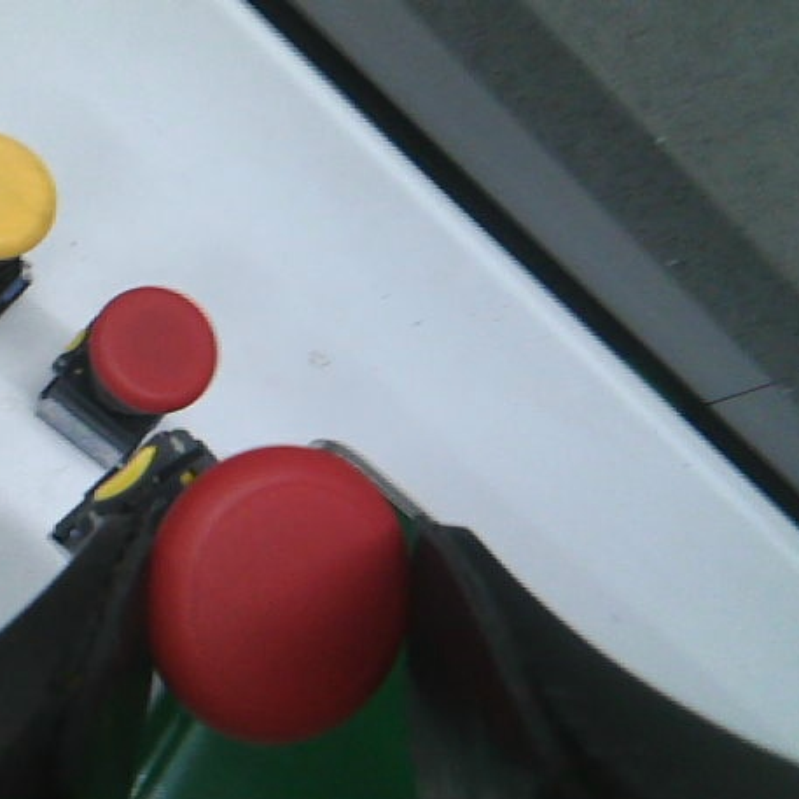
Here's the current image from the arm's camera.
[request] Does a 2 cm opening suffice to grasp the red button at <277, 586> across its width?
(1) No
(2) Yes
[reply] 1
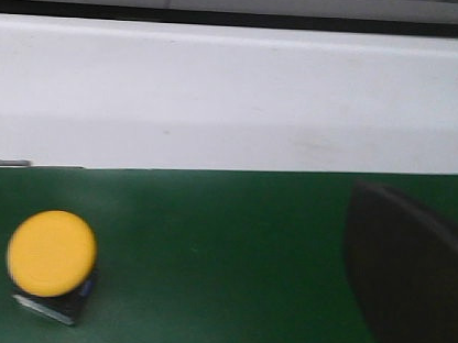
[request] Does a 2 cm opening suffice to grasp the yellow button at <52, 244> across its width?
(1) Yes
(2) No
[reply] 2
